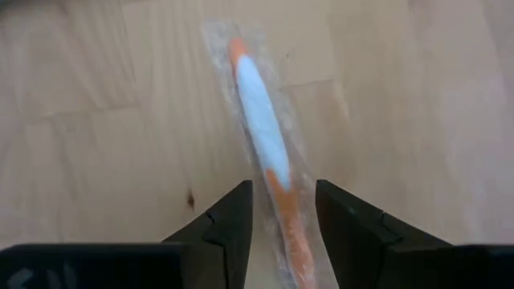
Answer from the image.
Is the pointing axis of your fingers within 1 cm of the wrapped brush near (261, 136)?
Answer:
No.
